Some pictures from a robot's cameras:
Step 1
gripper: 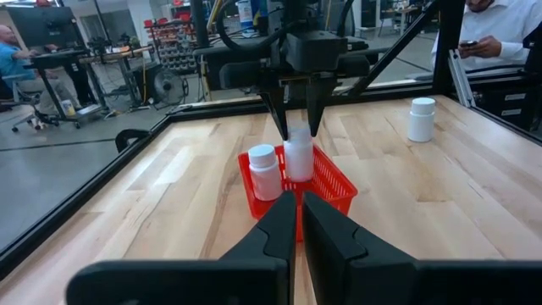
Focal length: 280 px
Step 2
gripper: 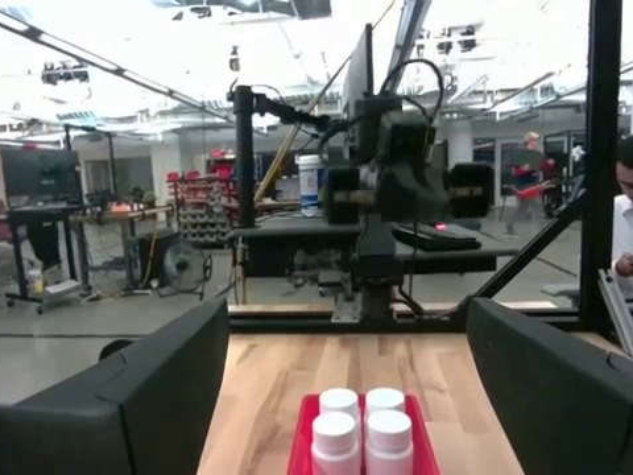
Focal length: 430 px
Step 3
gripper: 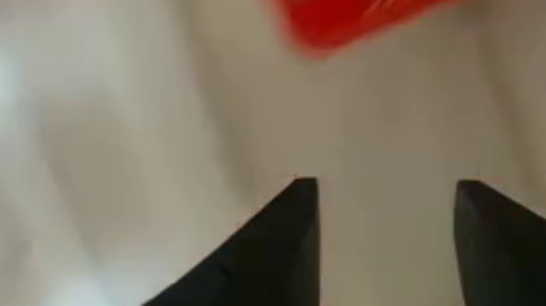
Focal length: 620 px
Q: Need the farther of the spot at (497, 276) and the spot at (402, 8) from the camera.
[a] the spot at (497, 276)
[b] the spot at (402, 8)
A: b
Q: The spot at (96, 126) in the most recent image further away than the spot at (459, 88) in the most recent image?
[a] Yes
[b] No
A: a
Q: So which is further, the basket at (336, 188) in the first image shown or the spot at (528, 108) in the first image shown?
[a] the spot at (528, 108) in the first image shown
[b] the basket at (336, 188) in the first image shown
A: a
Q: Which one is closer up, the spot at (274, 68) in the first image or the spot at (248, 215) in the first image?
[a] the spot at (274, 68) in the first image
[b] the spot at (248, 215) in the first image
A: a
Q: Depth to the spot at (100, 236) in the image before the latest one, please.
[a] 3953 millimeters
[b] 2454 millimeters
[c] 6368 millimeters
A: a
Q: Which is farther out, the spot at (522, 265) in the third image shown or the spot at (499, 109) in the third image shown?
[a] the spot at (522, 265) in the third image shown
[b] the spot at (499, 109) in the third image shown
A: b
